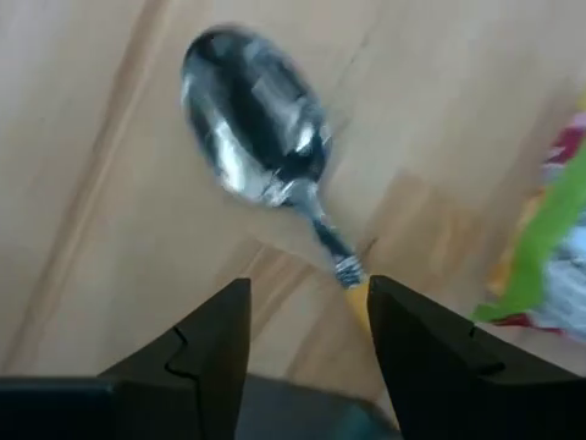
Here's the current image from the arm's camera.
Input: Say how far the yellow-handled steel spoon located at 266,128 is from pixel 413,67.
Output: about 6.1cm
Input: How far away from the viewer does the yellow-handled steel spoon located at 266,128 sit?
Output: about 12.0cm
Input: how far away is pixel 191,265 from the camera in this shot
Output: about 14.4cm
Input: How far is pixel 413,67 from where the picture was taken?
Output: about 14.2cm
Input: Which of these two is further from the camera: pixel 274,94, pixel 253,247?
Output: pixel 253,247
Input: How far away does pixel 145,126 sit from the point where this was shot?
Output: about 13.1cm
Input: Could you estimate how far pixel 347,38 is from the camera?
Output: about 13.6cm
